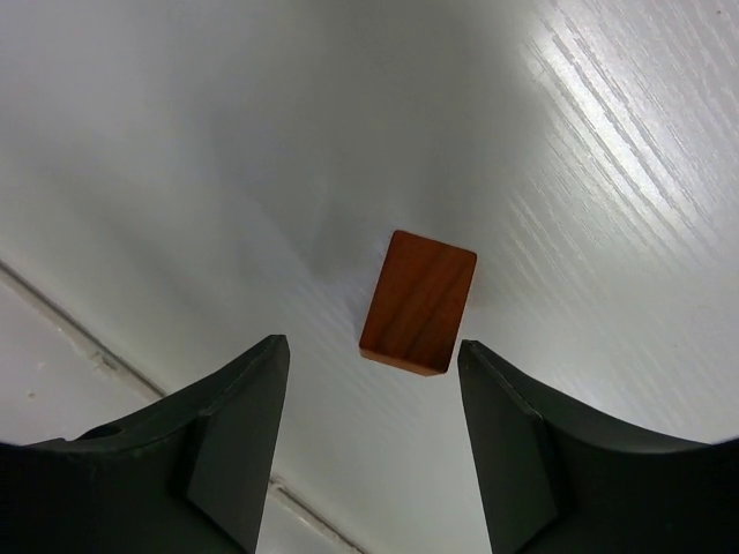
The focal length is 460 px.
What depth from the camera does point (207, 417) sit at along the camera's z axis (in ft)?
0.265

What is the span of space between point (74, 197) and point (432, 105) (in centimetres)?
13.7

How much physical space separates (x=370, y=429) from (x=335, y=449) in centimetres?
2.4

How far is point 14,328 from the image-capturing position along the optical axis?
205mm

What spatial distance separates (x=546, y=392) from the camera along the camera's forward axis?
0.311 ft

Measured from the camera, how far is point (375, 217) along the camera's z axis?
0.498 ft

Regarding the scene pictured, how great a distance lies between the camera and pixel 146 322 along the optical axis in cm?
19.6

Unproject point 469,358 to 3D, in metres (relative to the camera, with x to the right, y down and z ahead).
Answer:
(0.026, 0.021, 0.127)

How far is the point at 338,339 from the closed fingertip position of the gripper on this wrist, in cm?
3.5

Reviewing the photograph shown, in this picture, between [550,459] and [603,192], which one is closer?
[550,459]

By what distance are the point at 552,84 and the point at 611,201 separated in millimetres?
39

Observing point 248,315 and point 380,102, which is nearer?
point 380,102

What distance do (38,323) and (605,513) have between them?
231 mm

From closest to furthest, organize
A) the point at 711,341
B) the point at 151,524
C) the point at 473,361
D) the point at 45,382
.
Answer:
1. the point at 151,524
2. the point at 473,361
3. the point at 711,341
4. the point at 45,382

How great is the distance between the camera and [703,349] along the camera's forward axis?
0.506 ft

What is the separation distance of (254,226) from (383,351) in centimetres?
6.4

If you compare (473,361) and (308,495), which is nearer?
(473,361)

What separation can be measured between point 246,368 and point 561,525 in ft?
0.247

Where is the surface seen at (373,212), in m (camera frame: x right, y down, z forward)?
(-0.001, -0.023, 0.151)

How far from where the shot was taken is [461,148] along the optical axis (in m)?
0.135

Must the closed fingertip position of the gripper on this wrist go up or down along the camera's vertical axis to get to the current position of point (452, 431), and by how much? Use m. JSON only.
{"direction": "down", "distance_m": 0.043}

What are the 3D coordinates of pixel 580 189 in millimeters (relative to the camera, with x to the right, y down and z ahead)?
(60, -28, 135)

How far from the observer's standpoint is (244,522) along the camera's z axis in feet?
0.331

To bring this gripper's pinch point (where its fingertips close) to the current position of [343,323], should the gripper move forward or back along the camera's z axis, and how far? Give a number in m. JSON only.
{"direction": "forward", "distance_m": 0.028}

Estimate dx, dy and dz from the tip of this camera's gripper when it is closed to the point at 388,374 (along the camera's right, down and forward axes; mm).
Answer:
(7, 16, 37)

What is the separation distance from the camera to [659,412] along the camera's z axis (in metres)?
0.171

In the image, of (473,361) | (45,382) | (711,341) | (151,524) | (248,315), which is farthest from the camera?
(45,382)
